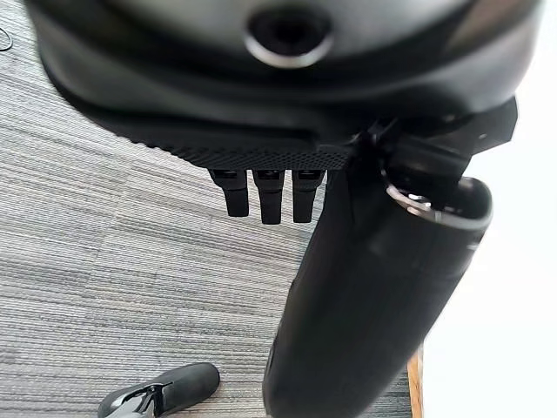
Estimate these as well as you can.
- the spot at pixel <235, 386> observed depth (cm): 53.5
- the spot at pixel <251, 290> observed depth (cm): 60.4
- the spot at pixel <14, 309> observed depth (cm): 44.2
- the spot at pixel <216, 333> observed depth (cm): 54.8
